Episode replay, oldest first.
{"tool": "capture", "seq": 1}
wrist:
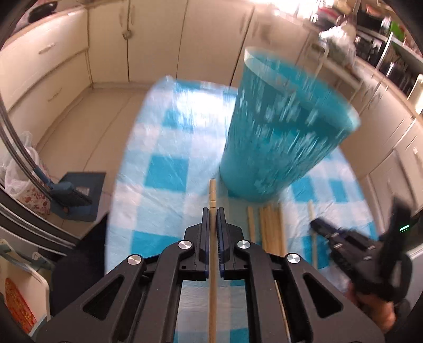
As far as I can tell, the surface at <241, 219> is 0.198 m from the camera.
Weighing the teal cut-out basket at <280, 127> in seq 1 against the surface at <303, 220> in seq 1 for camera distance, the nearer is the teal cut-out basket at <280, 127> in seq 1.
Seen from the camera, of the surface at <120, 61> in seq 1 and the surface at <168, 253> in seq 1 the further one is the surface at <120, 61> in seq 1.
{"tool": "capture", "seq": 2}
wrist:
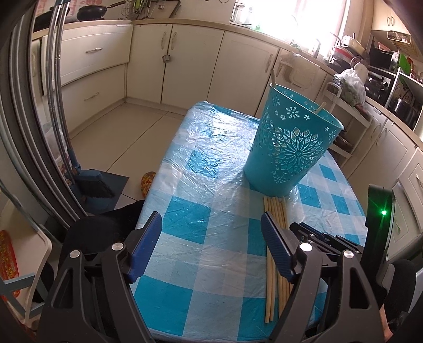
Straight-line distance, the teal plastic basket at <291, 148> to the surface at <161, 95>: 1.234 m.
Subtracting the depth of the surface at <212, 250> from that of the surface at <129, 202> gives 0.472 m.
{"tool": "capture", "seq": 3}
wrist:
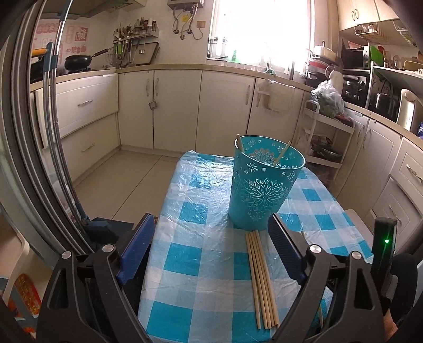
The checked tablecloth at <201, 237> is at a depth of 0.281 m.
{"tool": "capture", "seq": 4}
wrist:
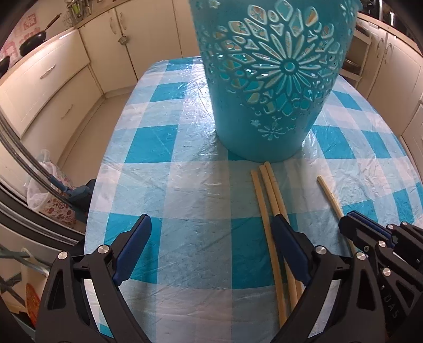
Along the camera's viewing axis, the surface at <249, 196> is 0.133 m out.
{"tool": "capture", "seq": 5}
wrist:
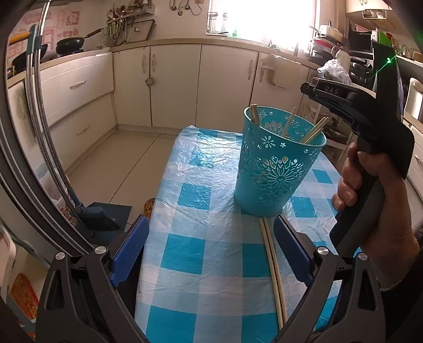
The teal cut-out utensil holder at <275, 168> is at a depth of 0.194 m.
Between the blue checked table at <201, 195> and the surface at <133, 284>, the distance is 0.193 m.
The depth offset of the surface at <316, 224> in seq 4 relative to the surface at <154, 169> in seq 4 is -0.042 m.
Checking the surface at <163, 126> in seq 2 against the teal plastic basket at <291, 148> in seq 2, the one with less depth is the teal plastic basket at <291, 148> in seq 2.
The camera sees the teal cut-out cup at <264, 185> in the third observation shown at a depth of 0.235 m.
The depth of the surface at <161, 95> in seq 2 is 1.162 m.
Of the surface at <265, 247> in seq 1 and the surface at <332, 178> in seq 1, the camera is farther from the surface at <332, 178> in seq 1.
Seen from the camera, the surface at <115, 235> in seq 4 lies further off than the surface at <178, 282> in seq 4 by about 0.020 m.
